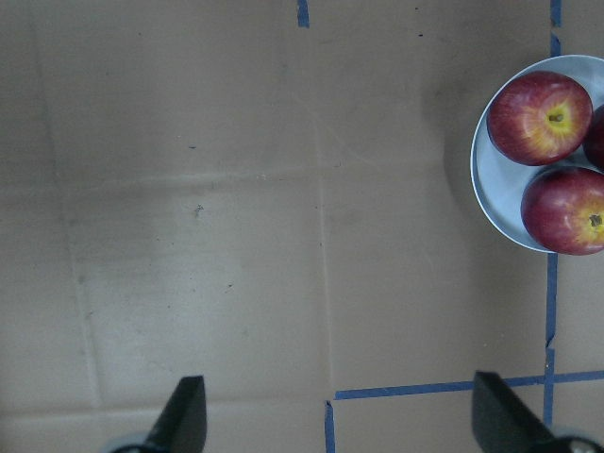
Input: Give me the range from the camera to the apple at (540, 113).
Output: Close to 35.3 centimeters.
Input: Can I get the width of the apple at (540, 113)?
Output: It measures about 7.7 centimeters.
